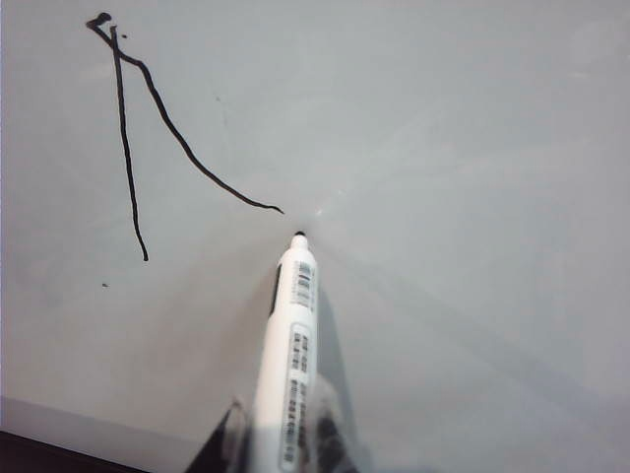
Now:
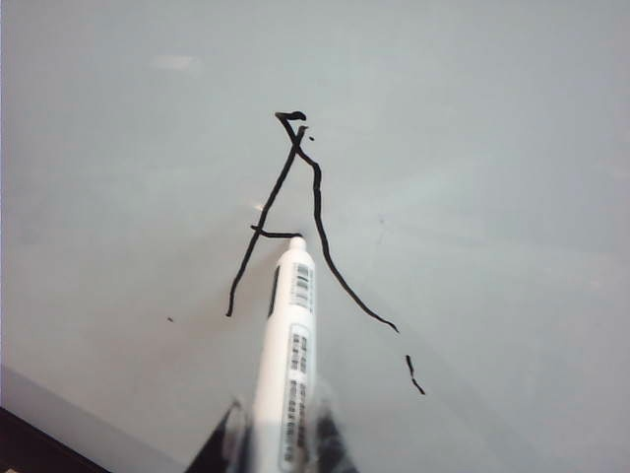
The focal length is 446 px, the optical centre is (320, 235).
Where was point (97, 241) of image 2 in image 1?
[15, 228]
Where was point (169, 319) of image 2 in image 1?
[102, 285]
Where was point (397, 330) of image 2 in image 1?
[281, 211]
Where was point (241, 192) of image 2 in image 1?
[96, 121]
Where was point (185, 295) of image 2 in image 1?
[102, 252]
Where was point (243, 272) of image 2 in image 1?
[136, 205]
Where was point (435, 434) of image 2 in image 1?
[357, 307]
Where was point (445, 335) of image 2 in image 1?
[319, 196]
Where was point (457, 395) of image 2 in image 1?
[355, 257]
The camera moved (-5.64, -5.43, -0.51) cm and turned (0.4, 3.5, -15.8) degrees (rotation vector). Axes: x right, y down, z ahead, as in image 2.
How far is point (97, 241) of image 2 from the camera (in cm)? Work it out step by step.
Same point in image 1: (15, 228)
Lens distortion: small
Corrected for the turn = (15, 228) rotated by (-0.4, -3.5, 15.8) degrees = (-12, 141)
Parallax in x = -12 - 97 = -109 px
Pixels from centre = -12 - 320 = -332 px
Depth = (focal length * move right - pixels from centre * move ahead) / parallax = (446 * (-5.64) - (-332) * (-0.51)) / (-109) = (-2515.44 - 169.32) / (-109) = -2684.76 / (-109) = 24.6 cm
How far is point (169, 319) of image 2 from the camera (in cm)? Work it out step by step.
Same point in image 1: (102, 285)
Lens distortion: small
Corrected for the turn = (102, 285) rotated by (-0.4, -3.5, 15.8) degrees = (61, 223)
Parallax in x = 61 - 169 = -108 px
Pixels from centre = 61 - 320 = -259 px
Depth = (focal length * move right - pixels from centre * move ahead) / parallax = (446 * (-5.64) - (-259) * (-0.51)) / (-108) = (-2515.44 - 132.09) / (-108) = -2647.53 / (-108) = 24.5 cm
